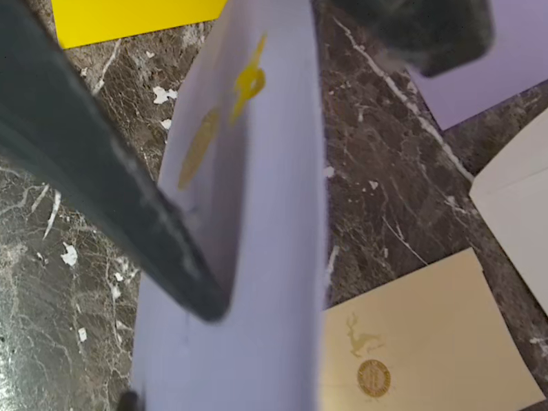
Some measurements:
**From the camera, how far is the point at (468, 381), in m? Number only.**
0.411

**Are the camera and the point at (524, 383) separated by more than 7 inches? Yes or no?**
Yes

